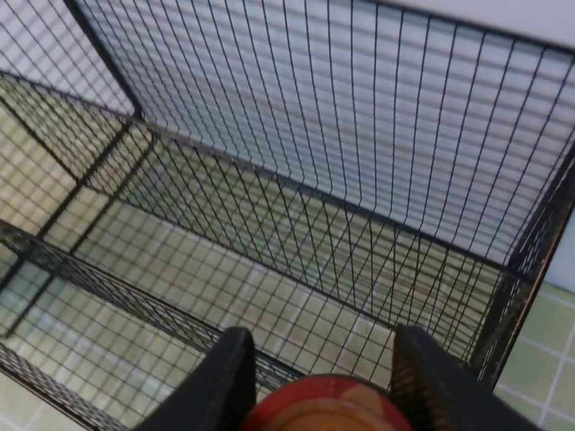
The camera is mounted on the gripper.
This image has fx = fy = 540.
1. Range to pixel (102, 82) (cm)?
The camera is 53.4 cm from pixel (102, 82).
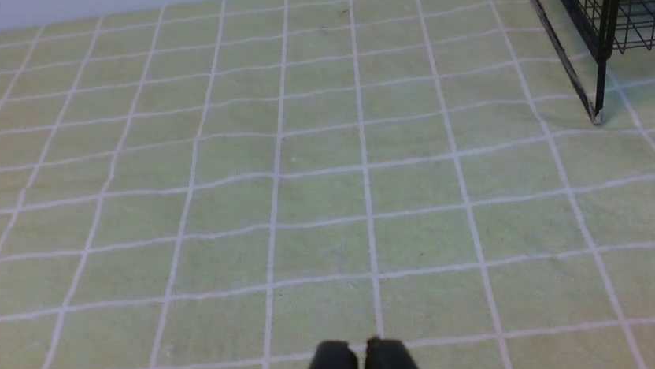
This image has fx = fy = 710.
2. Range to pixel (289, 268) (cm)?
The camera is 33.0 cm from pixel (289, 268).
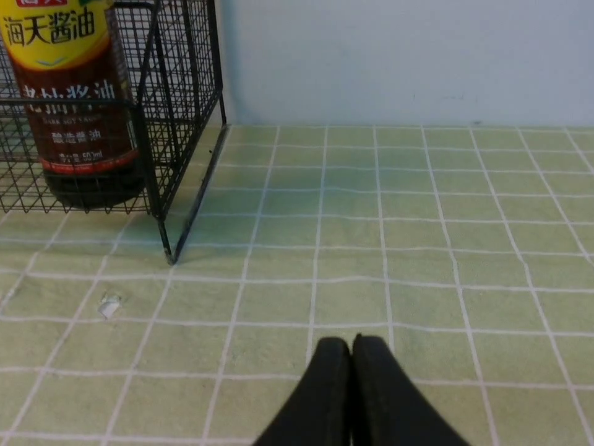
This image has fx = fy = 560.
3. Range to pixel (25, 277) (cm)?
The camera is 39.2 cm from pixel (25, 277).
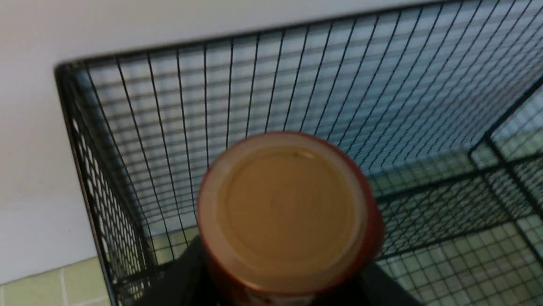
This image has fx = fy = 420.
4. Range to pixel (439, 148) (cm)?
The camera is 43.0 cm from pixel (439, 148).
